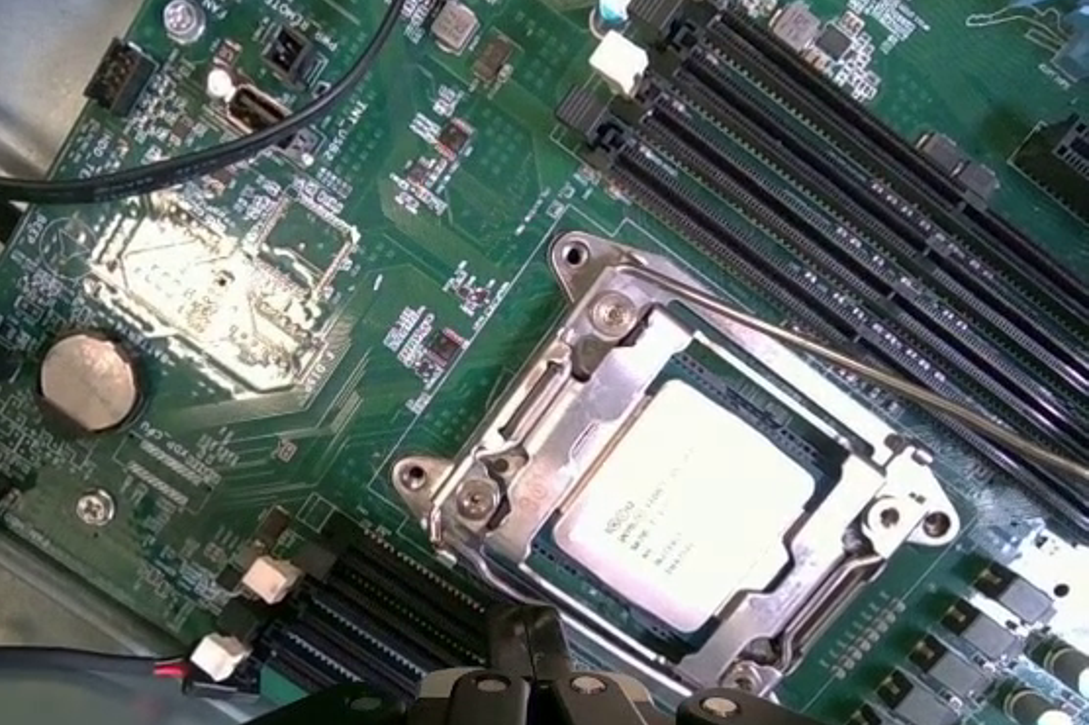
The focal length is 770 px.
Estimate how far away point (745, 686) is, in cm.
16.2
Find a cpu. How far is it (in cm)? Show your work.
Pixel: (688, 504)
Edge pixels: (625, 597), (757, 432)
Size in pixels = √((757 - 625)² + (597 - 432)²) = 211 px
Physical size ≈ 4.2 cm
Depth = focal length · physical size / size in pixels = 770 · 4.2 / 211 = 15.3 cm
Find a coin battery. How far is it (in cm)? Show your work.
Pixel: (91, 381)
Edge pixels: (38, 382), (142, 382)
Size in pixels = 142 - 38 = 104 px
Physical size ≈ 2.2 cm
Depth = focal length · physical size / size in pixels = 770 · 2.2 / 104 = 16.3 cm
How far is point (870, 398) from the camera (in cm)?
15.4
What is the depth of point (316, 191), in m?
0.153
